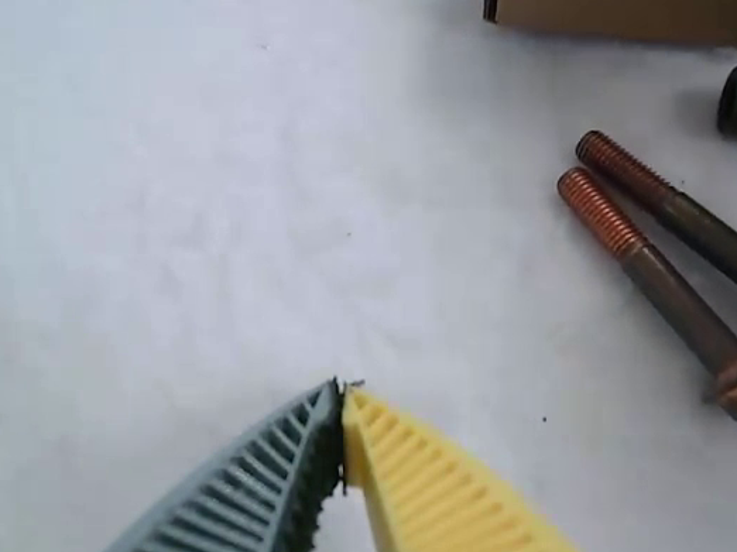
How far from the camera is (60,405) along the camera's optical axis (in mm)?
175

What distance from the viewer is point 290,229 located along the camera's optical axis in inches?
7.23

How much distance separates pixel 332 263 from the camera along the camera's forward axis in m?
0.18

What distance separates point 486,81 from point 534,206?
0.04 m

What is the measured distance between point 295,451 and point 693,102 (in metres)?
0.15

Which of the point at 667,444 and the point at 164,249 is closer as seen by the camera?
the point at 667,444

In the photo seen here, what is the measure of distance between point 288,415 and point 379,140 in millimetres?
97

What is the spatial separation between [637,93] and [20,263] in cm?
18.9

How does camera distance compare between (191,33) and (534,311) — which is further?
(191,33)

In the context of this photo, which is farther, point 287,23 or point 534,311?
point 287,23

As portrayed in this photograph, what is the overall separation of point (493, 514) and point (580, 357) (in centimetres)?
7.4

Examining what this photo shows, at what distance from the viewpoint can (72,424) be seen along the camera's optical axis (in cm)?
17.3

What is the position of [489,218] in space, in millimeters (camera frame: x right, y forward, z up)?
(33, 176, 16)

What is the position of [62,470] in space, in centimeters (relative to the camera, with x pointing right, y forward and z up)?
(-8.0, 16.9, -5.1)

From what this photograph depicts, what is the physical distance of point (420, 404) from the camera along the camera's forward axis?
0.16m

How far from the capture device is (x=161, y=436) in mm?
168

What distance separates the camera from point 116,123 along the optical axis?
20.8cm

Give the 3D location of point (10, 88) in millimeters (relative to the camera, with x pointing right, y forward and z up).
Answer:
(-122, 221, 64)

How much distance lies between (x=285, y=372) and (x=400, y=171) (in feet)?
0.22

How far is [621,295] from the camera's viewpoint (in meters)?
0.16

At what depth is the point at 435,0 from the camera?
20.7cm
